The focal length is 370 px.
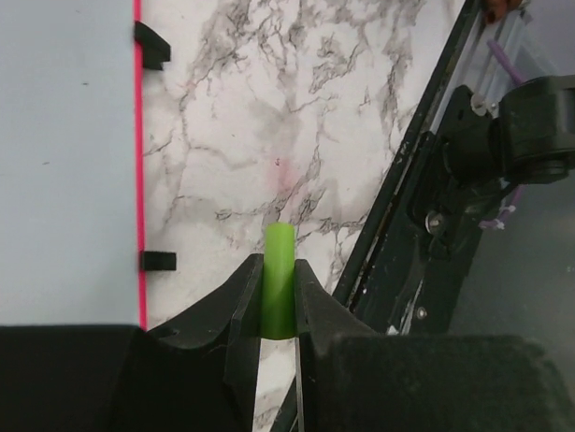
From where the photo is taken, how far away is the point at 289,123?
1.092 feet

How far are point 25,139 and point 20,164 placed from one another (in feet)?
0.043

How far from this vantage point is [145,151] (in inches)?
10.64

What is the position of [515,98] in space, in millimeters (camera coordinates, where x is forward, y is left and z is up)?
(326, -205, 106)

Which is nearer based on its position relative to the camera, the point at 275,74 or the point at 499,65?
the point at 275,74

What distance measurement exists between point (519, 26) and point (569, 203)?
27.7 cm

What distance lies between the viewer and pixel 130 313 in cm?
22.2

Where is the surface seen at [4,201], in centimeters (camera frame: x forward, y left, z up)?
(17.4, 13.5, 0.7)

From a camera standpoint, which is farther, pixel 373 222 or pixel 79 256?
pixel 373 222

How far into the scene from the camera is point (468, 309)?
1.361 feet

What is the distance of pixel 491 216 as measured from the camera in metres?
0.449

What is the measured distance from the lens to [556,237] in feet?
1.716

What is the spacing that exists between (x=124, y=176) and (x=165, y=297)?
0.302 feet

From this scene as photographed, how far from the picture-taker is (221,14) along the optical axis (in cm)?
31.3

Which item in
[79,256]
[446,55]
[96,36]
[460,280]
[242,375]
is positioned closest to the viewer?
[242,375]

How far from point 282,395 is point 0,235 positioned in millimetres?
228

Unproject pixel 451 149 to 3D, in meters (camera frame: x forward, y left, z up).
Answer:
(0.407, -0.183, 0.075)

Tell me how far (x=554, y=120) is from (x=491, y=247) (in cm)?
19.2

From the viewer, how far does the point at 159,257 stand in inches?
9.32

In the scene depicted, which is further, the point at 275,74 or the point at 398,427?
the point at 275,74

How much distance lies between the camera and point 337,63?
36.9 centimetres

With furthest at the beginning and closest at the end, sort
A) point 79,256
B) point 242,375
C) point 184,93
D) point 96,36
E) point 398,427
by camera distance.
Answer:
point 184,93 → point 96,36 → point 79,256 → point 242,375 → point 398,427
